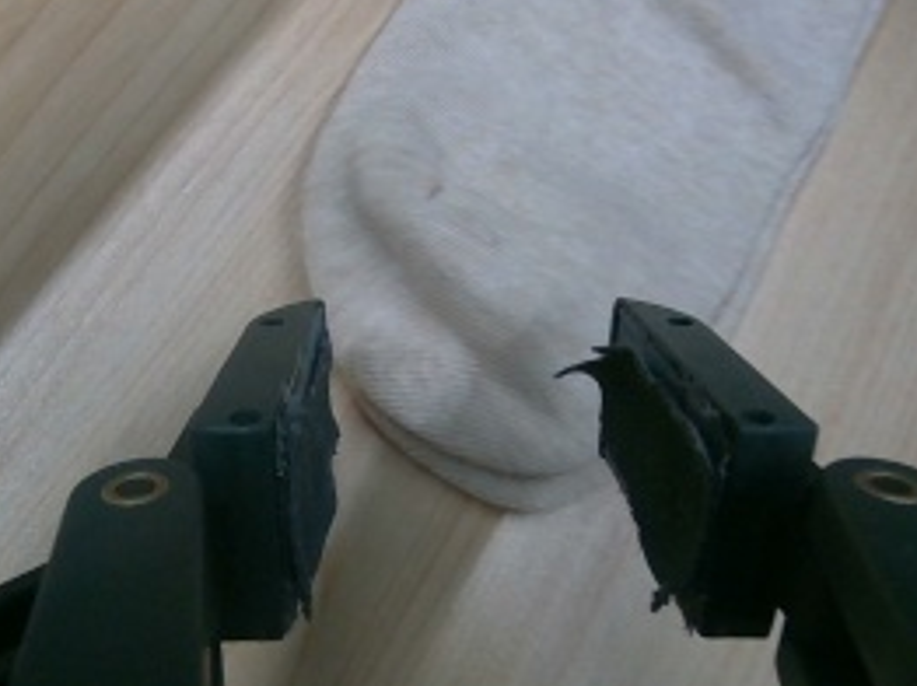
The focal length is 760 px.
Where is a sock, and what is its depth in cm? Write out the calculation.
Pixel: (582, 117)
Opposite edges: (357, 73), (760, 261)
Size in pixels = √((760 − 357)² + (261 − 73)²) = 445 px
Physical size ≈ 8.6 cm
Depth = focal length × physical size ÷ size in pixels = 760 × 8.6 ÷ 445 = 14.7 cm
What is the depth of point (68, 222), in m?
0.123
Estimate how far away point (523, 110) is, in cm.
14.6
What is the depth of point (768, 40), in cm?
16.3
